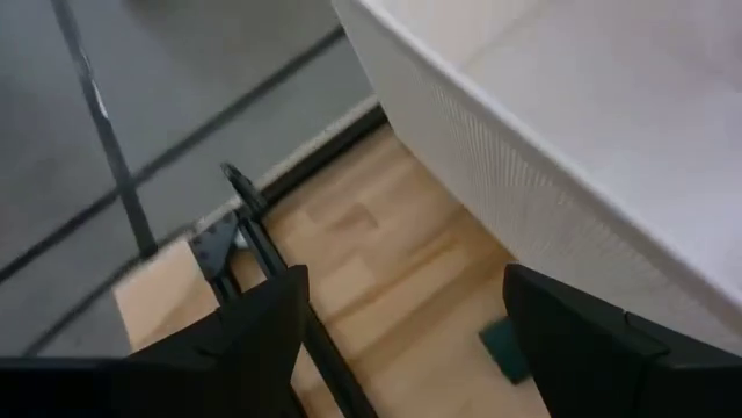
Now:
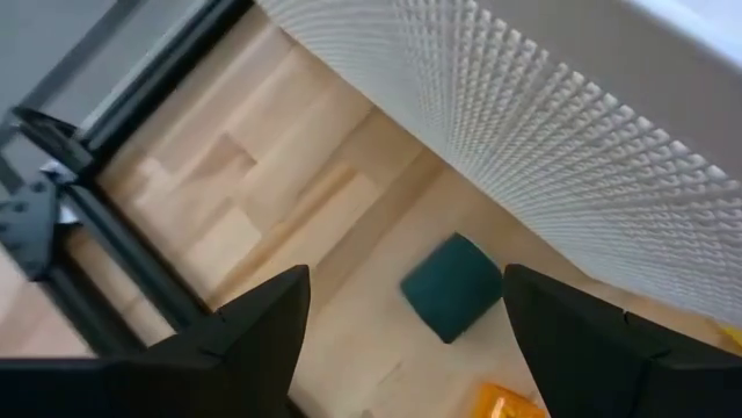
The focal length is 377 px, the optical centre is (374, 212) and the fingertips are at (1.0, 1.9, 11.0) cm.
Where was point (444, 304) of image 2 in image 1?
[510, 355]
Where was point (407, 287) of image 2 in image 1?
[484, 337]
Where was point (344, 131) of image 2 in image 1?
[443, 219]
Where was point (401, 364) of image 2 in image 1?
[471, 399]
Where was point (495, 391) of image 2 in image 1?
out of view
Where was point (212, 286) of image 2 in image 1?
[329, 312]
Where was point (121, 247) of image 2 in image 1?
[272, 270]
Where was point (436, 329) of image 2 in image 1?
[507, 372]
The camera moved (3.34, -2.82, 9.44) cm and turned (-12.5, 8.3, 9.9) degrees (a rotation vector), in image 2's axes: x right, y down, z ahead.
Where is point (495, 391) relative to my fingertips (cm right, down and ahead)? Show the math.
Match in image 1: out of view, so can't triangulate
Depth by eye ≈ 23.4 cm
Right of the camera = (x - centre x) * depth / focal length = (495 - 374) * 23.4 / 377 = 7.5 cm
Down from the camera = (y - centre y) * depth / focal length = (391 - 212) * 23.4 / 377 = 11.1 cm
From the fingertips = (right, down, depth) - fingertips = (7.5, 11.1, 23.4) - (1.0, 1.9, 11.0) = (6.5, 9.2, 12.4) cm
Would the fingertips close on that exact spot? no
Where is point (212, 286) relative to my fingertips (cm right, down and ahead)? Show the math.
Match in image 1: (329, 312)
Lens distortion: small
Corrected for the turn = (329, 312) rotated by (12.5, -8.3, -9.9) degrees = (286, 240)
Shift in x = 286 - 212 = 74 px
Pixels from centre = 286 - 374 = -88 px
Depth = (focal length * move right - pixels from centre * move ahead) / shift = (377 * 3.34 - (-88) * 9.44) / 74 = (1259.18 - (-830.72)) / 74 = 2089.9 / 74 = 28.2 cm
Right of the camera = (x - centre x) * depth / focal length = (212 - 374) * 28.2 / 377 = -12.1 cm
Down from the camera = (y - centre y) * depth / focal length = (286 - 212) * 28.2 / 377 = 5.5 cm
From the fingertips = (right, down, depth) - fingertips = (-12.1, 5.5, 28.2) - (1.0, 1.9, 11.0) = (-13.1, 3.6, 17.2) cm
Would the fingertips close on that exact spot? no
